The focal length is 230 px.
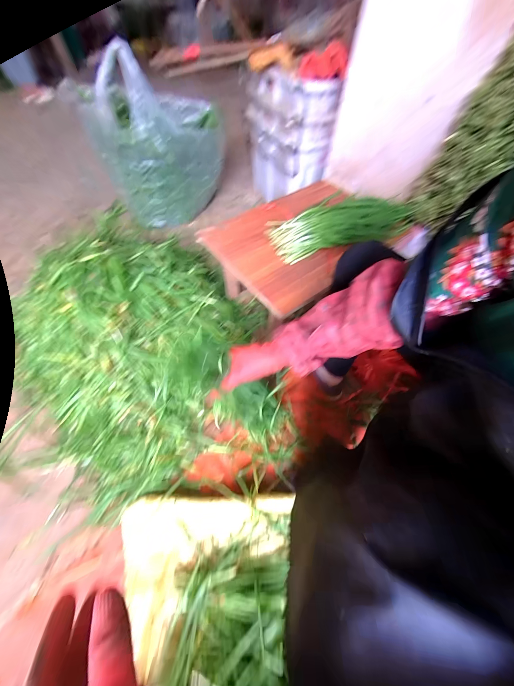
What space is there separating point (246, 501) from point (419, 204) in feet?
3.137

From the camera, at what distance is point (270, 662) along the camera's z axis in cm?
41.1

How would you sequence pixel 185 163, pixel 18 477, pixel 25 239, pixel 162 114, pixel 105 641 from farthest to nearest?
pixel 25 239
pixel 185 163
pixel 162 114
pixel 18 477
pixel 105 641

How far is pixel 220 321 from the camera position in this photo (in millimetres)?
755

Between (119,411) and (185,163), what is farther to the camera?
(185,163)

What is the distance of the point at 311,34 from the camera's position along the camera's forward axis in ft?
2.705

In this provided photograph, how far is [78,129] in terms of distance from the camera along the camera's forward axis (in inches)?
34.80

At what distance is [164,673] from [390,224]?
45.63 inches

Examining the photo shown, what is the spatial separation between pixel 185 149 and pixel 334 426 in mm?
1178

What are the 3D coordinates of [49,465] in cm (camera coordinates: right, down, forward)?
(-55.4, 32.7, 61.2)

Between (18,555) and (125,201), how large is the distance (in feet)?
3.890

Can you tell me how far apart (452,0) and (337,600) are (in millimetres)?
1612

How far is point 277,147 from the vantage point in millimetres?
907

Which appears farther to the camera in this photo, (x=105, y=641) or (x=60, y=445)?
(x=60, y=445)

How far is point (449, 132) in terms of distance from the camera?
59.5 cm

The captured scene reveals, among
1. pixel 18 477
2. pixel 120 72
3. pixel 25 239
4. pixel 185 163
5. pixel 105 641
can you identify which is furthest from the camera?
pixel 25 239

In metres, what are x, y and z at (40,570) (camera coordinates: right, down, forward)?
(-0.482, 0.507, 0.511)

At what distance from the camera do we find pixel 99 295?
56.5 cm

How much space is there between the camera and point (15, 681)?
419 mm

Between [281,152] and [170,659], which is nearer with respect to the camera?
[170,659]

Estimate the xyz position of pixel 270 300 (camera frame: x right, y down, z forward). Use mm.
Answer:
(32, -100, 546)

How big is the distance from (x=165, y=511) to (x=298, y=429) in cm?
38.4

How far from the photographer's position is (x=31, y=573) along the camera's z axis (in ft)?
1.677
